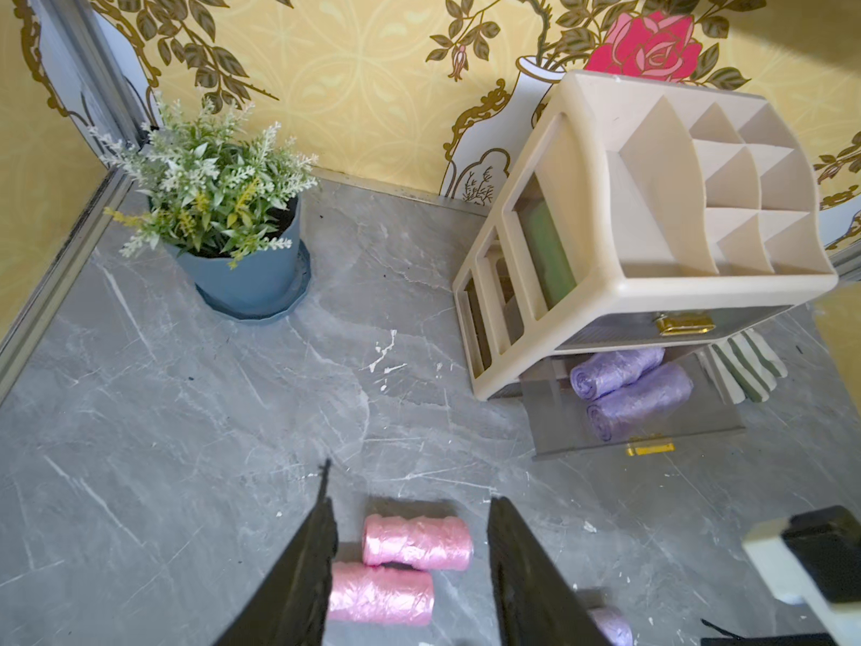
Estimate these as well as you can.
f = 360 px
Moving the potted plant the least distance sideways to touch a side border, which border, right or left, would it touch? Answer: Left
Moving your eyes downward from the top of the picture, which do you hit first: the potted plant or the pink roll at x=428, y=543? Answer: The potted plant
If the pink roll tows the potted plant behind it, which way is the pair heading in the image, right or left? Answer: Right
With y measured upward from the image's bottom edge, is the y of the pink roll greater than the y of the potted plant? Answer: No
